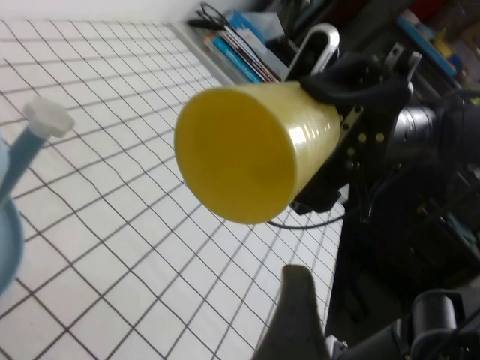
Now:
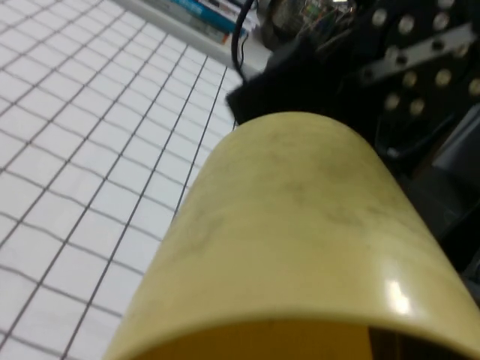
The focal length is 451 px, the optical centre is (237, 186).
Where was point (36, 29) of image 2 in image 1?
[144, 67]
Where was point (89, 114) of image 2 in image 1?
[164, 129]
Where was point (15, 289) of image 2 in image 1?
[87, 202]
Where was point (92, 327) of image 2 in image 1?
[128, 246]
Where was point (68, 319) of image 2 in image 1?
[114, 234]
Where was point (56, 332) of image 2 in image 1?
[105, 237]
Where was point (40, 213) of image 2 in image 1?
[115, 170]
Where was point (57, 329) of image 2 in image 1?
[106, 235]
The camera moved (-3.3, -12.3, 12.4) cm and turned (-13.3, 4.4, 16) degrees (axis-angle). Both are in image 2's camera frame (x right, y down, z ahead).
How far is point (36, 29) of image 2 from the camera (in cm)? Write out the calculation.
Match in image 1: (144, 67)
Lens distortion: small
With the camera's turn undone = (144, 67) rotated by (13.3, -4.4, -16) degrees = (49, -17)
Disparity in y = -17 - 29 = -46 px
Pixels from centre = -17 - 186 = -203 px
Depth = (focal length × move down - pixels from centre × move ahead) / disparity = (451 × (-12.3) - (-203) × 12.4) / (-46) = (-5547.3 - (-2517.2)) / (-46) = -3030.1 / (-46) = 65.9 cm
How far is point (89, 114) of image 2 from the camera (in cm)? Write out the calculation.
Match in image 1: (164, 129)
Lens distortion: small
With the camera's turn undone = (164, 129) rotated by (13.3, -4.4, -16) degrees = (94, 46)
Disparity in y = 46 - 114 = -68 px
Pixels from centre = 46 - 186 = -140 px
Depth = (focal length × move down - pixels from centre × move ahead) / disparity = (451 × (-12.3) - (-140) × 12.4) / (-68) = (-5547.3 - (-1736)) / (-68) = -3811.3 / (-68) = 56.0 cm
